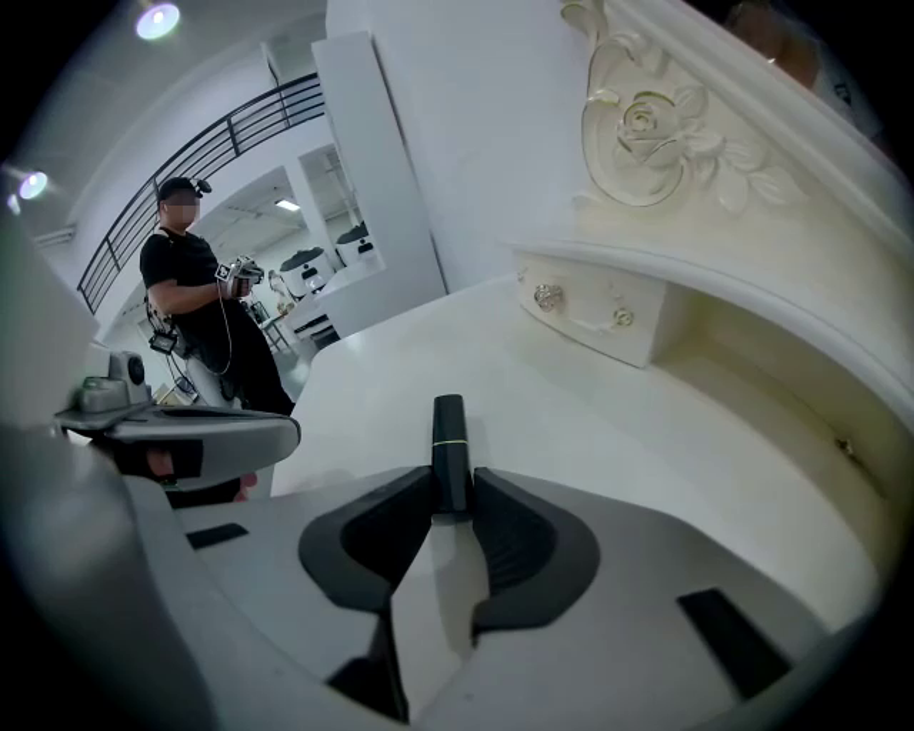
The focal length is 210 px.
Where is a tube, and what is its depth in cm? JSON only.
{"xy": [450, 426], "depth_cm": 12.2}
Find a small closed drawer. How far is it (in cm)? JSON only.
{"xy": [589, 307], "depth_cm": 15.0}
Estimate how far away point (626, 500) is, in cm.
7.9
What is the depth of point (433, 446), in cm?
11.7
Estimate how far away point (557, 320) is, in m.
0.186
